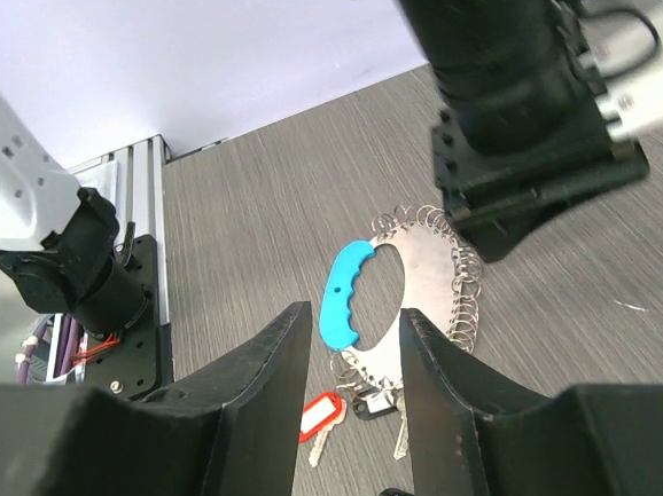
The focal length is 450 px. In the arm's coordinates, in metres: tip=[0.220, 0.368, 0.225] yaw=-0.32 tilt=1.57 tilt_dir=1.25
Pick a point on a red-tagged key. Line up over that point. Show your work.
Red-tagged key: at (325, 408)
Going straight down, the gripper lands at: (414, 481)
Offset right in the picture: about -0.065 m
Offset up in the picture: about 0.054 m
Picture right, in the arm's axes = (cos(yaw), sin(yaw)) = (cos(-0.32), sin(-0.32)) = (0.949, -0.315)
Picture up, in the arm's axes = (-sin(yaw), cos(yaw)) = (0.315, 0.949)
Move = offset right * picture right + offset up * picture up = -0.065 * (0.949, -0.315) + 0.054 * (0.315, 0.949) = (-0.045, 0.072) m
Target = tip + move = (0.220, 0.368) + (-0.045, 0.072) = (0.175, 0.440) m
Length of the move = sqrt((-0.045)^2 + 0.072^2) = 0.085 m
Lined up to begin with (within 0.02 m)? 0.085 >= 0.02, so no
